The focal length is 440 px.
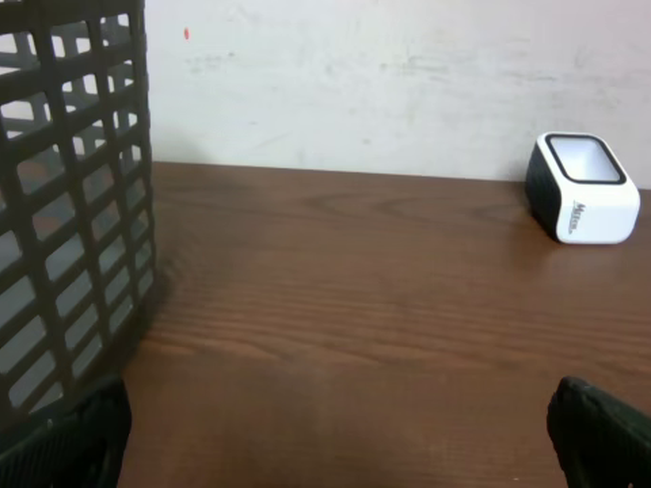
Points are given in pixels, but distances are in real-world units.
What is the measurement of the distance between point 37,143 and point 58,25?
49 mm

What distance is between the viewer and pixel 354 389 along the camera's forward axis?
0.296 metres

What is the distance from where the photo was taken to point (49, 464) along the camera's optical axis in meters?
0.073

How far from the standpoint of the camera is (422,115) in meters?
0.540

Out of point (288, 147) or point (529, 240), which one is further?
point (288, 147)

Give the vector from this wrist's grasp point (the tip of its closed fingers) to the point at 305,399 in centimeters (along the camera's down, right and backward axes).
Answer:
(6.8, -1.4, -19.4)

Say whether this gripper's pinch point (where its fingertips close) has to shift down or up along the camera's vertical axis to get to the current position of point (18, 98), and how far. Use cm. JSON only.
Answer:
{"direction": "up", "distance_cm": 8.8}

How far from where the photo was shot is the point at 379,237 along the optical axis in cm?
45.8

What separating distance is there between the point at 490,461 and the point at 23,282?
264 mm

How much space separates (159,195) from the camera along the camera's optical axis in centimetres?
52.3

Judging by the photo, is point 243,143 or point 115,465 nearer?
point 115,465

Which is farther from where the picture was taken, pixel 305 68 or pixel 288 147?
pixel 288 147

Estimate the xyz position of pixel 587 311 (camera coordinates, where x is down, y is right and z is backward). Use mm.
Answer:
(58, 226, -370)

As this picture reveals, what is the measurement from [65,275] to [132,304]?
7.9cm

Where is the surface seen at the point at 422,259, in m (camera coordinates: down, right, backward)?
(0.015, 0.095, -0.427)

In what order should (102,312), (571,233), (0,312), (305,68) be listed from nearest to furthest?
(0,312), (102,312), (571,233), (305,68)

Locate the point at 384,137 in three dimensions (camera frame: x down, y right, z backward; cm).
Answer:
(-13.5, 7.5, -55.6)

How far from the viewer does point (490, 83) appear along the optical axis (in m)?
0.518

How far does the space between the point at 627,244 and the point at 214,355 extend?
17.29 inches

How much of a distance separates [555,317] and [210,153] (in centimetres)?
43.8

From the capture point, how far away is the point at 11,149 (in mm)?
167

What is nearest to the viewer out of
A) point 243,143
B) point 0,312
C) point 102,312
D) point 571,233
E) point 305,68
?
point 0,312

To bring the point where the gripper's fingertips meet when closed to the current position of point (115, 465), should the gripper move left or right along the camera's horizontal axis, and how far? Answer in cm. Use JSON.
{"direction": "left", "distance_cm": 4.6}

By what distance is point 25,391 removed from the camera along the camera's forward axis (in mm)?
206

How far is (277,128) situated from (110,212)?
333 millimetres

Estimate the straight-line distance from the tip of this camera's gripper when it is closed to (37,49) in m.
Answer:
0.172

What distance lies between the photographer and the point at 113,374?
0.983 feet
